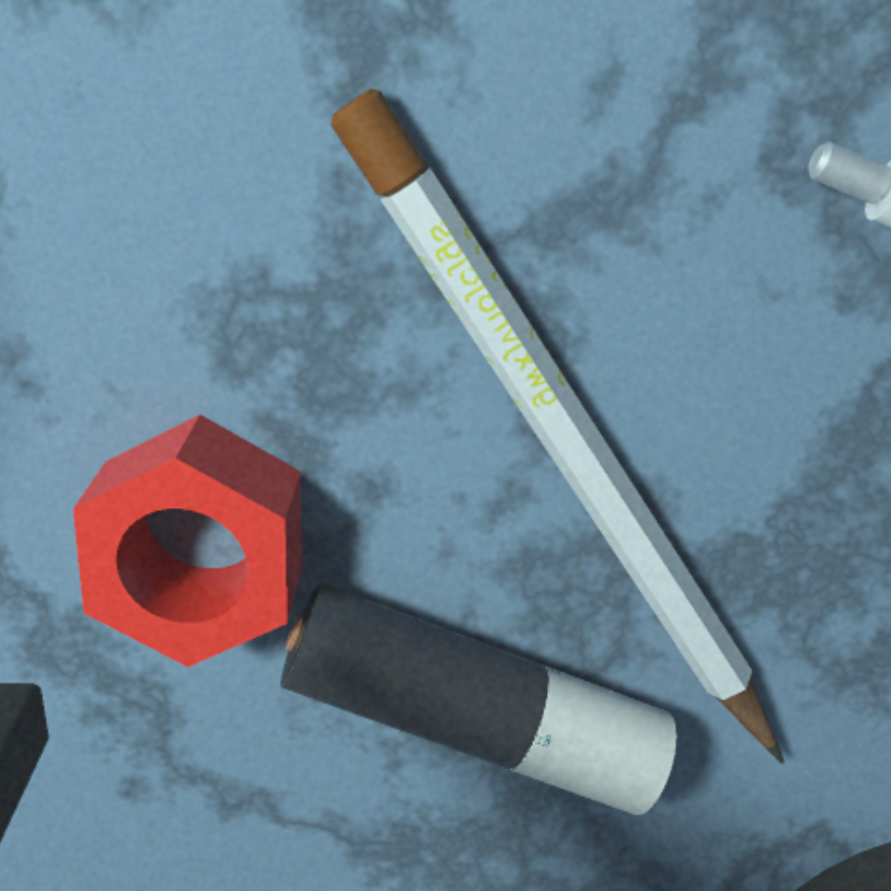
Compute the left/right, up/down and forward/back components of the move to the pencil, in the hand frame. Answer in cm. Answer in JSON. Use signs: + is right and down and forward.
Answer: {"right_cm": 0.9, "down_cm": -1.5, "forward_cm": 5.6}
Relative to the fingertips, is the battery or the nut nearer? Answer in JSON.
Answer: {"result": "battery"}
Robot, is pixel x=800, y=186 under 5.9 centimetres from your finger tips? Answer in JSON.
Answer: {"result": false}
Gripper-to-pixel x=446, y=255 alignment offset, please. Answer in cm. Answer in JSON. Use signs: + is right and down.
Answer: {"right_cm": -0.6, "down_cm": -3.7}
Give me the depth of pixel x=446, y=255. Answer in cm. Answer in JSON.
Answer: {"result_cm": 16.4}
